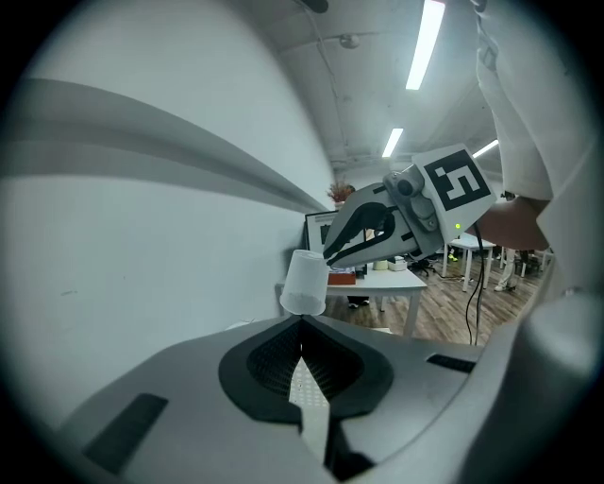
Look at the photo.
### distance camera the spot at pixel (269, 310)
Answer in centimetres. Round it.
91 centimeters

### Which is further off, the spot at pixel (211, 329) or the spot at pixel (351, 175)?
the spot at pixel (351, 175)

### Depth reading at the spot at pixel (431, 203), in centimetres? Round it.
12 centimeters

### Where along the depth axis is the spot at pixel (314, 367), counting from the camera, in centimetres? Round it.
8 centimeters

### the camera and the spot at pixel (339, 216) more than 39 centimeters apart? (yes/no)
no

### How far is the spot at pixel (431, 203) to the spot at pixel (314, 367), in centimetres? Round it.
19 centimeters

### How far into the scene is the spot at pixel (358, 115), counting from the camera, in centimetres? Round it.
197 centimeters

